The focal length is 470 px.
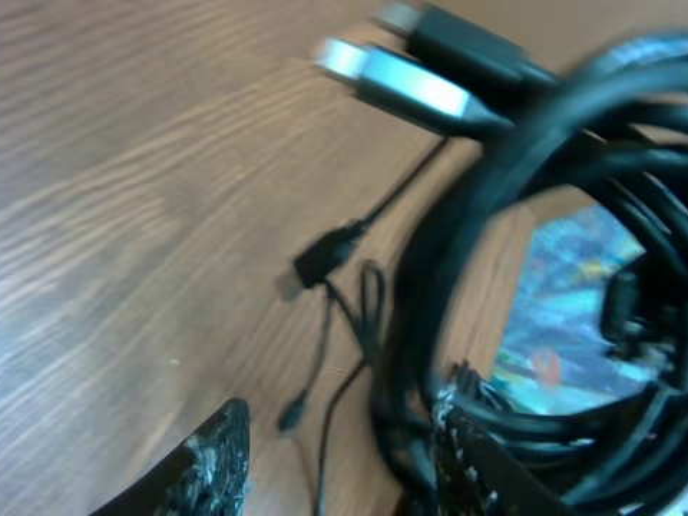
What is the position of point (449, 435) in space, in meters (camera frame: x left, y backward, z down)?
(-0.019, -0.084, 0.032)

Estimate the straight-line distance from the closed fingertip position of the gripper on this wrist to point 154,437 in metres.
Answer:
0.248

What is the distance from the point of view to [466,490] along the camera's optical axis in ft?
0.244

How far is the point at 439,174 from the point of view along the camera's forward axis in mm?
643

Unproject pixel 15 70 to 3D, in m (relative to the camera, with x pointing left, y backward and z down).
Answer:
(0.225, -0.318, -0.128)

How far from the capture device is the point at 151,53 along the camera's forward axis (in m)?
0.397

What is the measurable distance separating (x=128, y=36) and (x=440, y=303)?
41.5 centimetres

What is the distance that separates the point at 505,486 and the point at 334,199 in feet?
1.424

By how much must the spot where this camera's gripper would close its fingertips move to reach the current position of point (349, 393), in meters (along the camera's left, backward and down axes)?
(-0.004, -0.315, 0.085)

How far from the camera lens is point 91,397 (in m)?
0.281

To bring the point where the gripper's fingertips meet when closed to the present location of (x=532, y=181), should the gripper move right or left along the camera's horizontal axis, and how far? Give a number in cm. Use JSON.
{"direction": "right", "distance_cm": 2.9}

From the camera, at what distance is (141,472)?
0.285 metres

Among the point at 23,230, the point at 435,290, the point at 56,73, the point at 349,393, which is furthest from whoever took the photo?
the point at 349,393

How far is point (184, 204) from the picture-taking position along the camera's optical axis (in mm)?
368

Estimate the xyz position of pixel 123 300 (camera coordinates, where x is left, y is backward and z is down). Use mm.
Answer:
(148, -313, 28)

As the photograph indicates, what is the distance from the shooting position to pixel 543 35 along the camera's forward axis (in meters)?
0.647

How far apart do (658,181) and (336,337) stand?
0.359 metres

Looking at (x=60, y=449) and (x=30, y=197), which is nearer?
(x=60, y=449)

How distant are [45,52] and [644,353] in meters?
0.405

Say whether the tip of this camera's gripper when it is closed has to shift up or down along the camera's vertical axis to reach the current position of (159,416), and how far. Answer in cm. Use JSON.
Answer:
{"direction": "down", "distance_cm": 6.9}

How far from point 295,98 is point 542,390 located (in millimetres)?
898

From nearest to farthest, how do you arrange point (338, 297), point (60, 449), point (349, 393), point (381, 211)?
point (60, 449)
point (349, 393)
point (338, 297)
point (381, 211)

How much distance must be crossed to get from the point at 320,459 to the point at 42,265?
242 millimetres

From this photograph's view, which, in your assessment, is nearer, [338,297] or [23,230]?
[23,230]

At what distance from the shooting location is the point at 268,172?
17.27 inches

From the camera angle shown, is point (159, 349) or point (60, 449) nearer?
point (60, 449)

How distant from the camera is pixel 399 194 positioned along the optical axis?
56.2 cm
